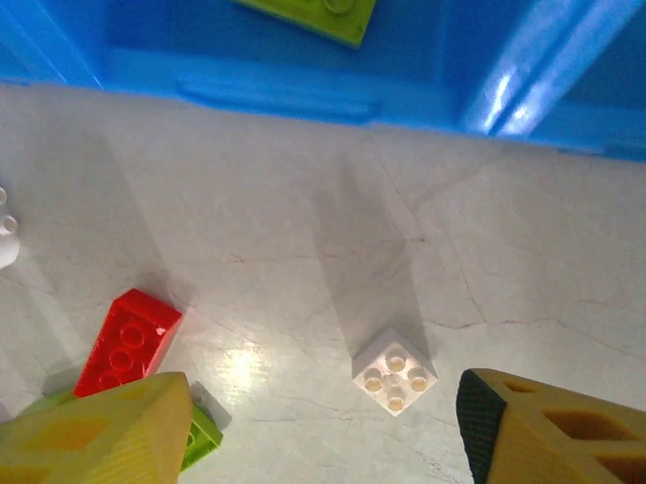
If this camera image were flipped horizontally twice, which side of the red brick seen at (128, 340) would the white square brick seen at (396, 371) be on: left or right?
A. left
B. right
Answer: B. right
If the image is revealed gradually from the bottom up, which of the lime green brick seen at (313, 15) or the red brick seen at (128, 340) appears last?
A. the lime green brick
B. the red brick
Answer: A. the lime green brick
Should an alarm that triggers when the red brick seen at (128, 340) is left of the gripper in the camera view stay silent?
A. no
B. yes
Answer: A. no
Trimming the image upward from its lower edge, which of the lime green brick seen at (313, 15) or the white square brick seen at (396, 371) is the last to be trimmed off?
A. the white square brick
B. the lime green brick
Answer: B. the lime green brick
